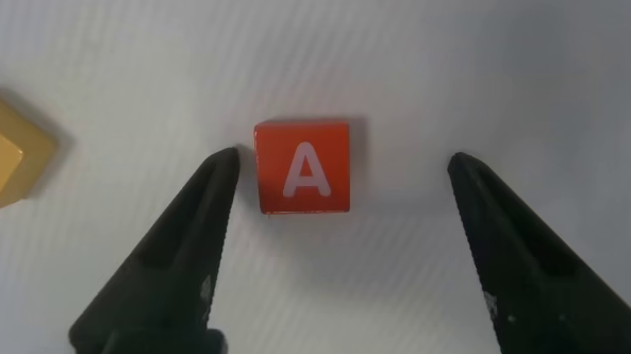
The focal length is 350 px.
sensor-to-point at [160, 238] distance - 8.3 centimetres.
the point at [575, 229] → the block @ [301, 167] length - 10.7 centimetres.
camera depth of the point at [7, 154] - 11.1 centimetres.
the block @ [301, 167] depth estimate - 11.0 centimetres.
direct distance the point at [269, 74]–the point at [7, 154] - 8.9 centimetres.
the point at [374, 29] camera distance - 11.3 centimetres.
